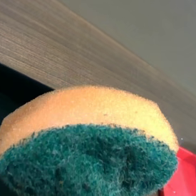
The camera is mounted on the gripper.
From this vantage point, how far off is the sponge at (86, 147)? 2.6 inches
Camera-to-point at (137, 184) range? 3.1 inches
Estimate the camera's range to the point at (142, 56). 21.1 inches
